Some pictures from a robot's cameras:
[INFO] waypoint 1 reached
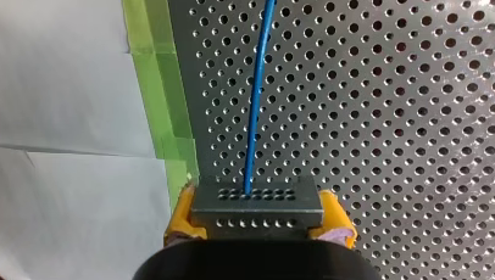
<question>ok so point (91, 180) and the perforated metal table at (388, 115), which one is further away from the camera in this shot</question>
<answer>point (91, 180)</answer>
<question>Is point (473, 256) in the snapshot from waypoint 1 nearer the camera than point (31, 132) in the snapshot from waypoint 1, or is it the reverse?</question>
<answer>point (473, 256) in the snapshot from waypoint 1</answer>
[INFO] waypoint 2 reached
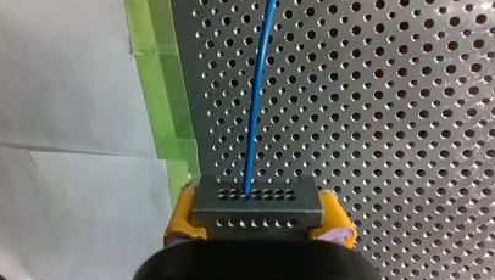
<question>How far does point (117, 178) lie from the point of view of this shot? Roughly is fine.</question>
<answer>46 cm</answer>
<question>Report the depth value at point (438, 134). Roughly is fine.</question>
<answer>35 cm</answer>
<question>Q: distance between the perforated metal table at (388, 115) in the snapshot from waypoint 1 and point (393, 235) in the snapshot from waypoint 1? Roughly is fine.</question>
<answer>14 cm</answer>
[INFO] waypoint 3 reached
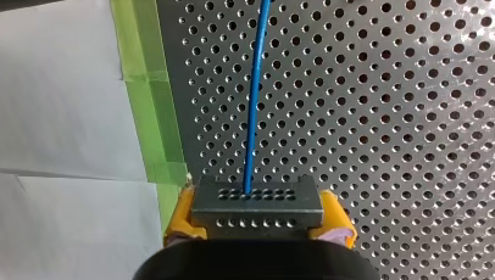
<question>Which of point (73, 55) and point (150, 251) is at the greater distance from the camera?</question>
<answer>point (150, 251)</answer>
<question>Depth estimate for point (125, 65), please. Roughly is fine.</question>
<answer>40 cm</answer>
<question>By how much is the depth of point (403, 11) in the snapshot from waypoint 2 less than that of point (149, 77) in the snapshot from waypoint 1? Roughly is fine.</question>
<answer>8 cm</answer>
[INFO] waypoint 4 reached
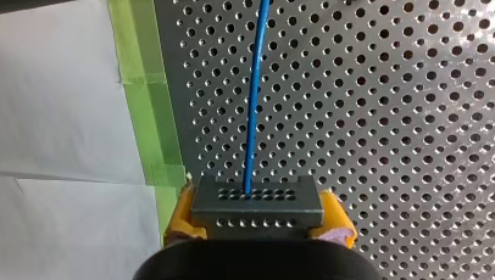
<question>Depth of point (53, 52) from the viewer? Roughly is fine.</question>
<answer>41 cm</answer>
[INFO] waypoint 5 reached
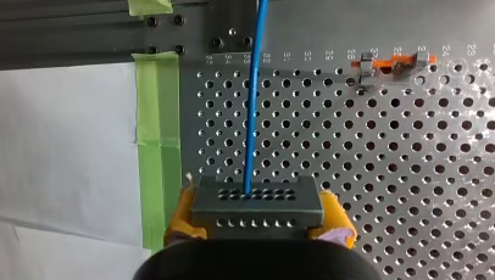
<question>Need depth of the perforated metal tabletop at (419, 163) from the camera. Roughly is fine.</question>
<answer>34 cm</answer>
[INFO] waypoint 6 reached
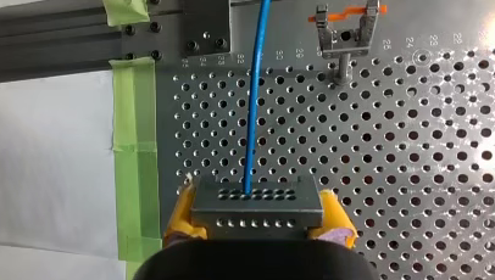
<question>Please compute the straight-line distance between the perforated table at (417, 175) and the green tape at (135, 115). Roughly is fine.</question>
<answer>29 cm</answer>
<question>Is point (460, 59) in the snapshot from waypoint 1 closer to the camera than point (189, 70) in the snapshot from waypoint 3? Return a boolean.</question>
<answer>true</answer>
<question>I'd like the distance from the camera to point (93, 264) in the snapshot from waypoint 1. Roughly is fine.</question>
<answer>54 cm</answer>
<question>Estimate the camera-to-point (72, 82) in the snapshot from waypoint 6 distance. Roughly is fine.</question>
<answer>42 cm</answer>
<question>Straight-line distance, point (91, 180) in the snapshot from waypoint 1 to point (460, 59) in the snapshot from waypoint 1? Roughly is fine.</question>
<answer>43 cm</answer>
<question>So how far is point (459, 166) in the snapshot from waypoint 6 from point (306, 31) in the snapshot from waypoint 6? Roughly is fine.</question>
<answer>19 cm</answer>
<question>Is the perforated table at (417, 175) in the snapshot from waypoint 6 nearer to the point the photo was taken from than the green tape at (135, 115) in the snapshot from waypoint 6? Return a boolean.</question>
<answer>true</answer>
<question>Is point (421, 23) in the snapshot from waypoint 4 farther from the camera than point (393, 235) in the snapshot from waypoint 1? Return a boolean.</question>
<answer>false</answer>
